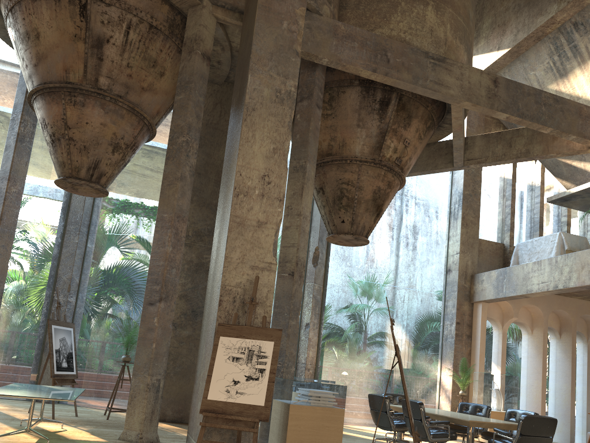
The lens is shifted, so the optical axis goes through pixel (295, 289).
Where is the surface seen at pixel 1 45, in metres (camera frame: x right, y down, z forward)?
(-12.50, -10.41, 21.57)

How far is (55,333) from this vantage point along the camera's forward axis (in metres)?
8.21

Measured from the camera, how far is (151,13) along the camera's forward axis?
24.5 feet

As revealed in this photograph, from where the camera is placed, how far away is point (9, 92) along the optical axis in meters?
41.8

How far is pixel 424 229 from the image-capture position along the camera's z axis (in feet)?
187

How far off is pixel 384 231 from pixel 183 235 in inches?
1963

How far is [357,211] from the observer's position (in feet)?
30.1

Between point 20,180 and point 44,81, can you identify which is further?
point 20,180

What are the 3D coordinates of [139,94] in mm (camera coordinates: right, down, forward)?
(-2420, -3027, 7863)

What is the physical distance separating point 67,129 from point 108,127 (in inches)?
22.9

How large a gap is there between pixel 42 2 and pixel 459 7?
21.8 ft

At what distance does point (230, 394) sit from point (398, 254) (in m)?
52.1

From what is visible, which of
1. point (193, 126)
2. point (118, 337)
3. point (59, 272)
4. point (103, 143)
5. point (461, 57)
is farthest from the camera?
point (118, 337)

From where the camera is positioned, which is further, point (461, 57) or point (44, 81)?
point (461, 57)

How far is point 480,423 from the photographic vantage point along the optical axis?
7.25 metres

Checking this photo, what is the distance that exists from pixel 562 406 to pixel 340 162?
30.8 ft

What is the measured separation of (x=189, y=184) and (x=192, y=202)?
200 cm

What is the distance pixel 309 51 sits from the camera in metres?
7.37

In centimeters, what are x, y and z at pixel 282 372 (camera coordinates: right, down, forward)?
(-18, 119, 726)

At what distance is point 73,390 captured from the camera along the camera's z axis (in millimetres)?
6966

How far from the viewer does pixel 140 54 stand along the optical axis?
7620 mm

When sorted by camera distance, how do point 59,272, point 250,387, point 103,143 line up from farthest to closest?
point 59,272, point 103,143, point 250,387

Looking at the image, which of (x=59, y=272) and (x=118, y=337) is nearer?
(x=59, y=272)
